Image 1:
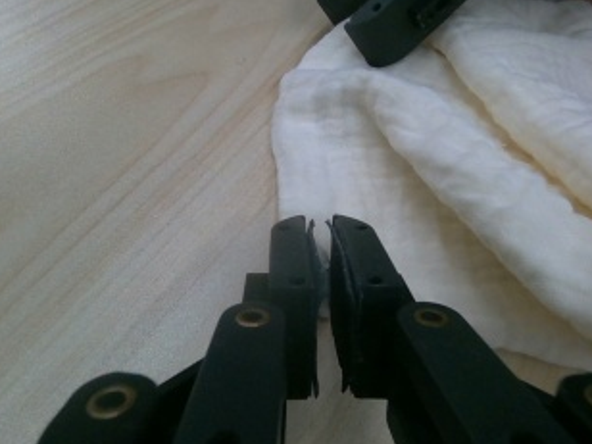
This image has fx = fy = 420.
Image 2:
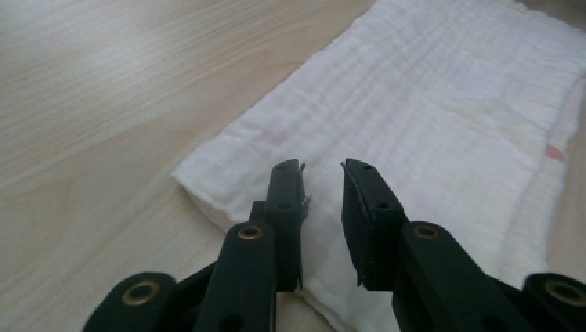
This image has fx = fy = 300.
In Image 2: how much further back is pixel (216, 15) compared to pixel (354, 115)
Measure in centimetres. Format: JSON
{"value_cm": 4.3}
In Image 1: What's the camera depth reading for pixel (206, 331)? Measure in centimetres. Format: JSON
{"value_cm": 10.4}
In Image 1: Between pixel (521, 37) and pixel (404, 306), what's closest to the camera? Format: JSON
{"value": "pixel (404, 306)"}
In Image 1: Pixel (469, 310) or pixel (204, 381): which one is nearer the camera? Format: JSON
{"value": "pixel (204, 381)"}
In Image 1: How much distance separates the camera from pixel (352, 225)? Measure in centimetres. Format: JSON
{"value_cm": 9.4}
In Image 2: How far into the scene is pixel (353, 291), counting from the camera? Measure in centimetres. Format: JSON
{"value_cm": 9.3}
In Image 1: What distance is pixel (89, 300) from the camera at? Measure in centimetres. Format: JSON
{"value_cm": 10.2}
